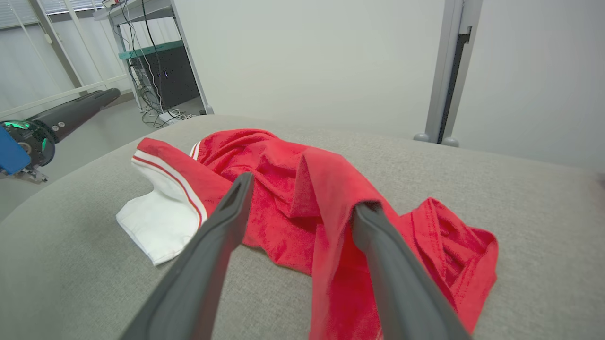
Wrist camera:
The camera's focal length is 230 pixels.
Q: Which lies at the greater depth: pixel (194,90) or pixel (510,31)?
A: It's pixel (194,90).
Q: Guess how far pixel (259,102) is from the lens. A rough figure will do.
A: Close to 94 cm.
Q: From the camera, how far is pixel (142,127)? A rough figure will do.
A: Depth: 222 cm.
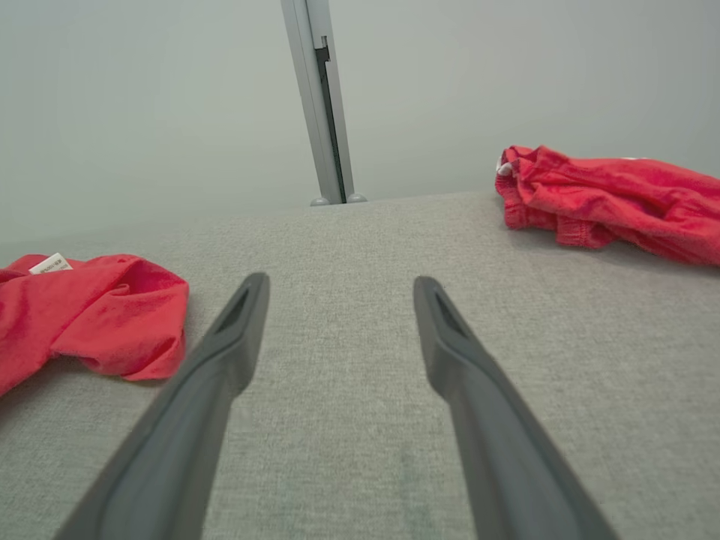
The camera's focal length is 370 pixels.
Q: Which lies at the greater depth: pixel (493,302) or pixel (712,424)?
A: It's pixel (493,302).
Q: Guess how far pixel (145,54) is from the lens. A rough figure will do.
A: Close to 57 cm.
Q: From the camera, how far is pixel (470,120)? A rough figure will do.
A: Depth: 60 cm.
